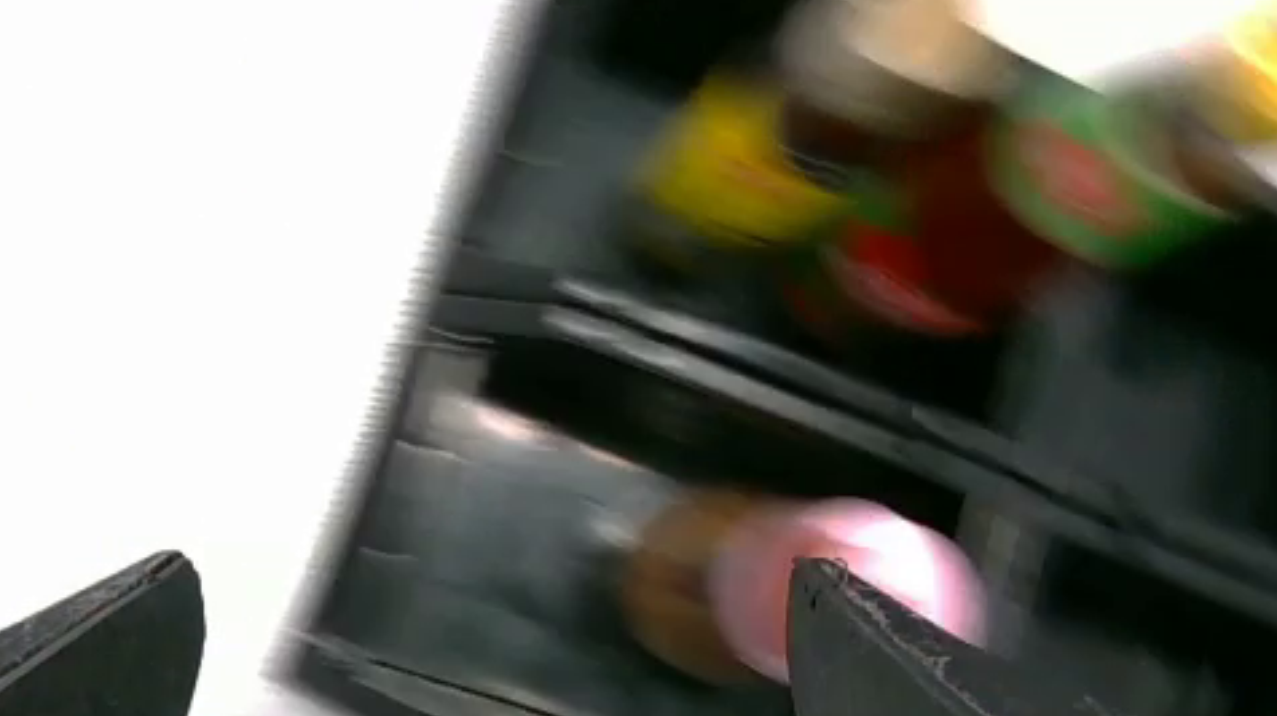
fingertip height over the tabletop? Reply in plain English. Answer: The drop is 193 mm.
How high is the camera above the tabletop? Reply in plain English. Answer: It's 341 mm up.
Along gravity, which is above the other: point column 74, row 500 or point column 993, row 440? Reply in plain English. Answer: Point column 993, row 440 is higher.
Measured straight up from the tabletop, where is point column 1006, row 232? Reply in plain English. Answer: It's 119 mm up.
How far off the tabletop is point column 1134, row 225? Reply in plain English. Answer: It's 146 mm up.
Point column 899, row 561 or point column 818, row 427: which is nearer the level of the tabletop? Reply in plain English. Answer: Point column 818, row 427 is lower.
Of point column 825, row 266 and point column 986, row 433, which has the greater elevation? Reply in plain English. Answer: It's point column 986, row 433.
